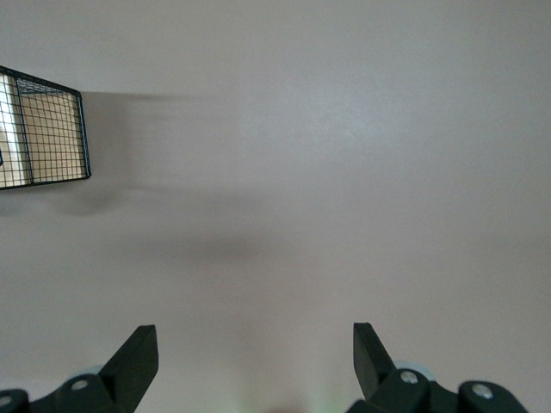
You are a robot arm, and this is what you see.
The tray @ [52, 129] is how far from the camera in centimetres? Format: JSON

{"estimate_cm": 53.1}

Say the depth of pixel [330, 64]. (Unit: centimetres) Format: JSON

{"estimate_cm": 58.0}

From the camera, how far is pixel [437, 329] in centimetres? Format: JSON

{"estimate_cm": 66.4}

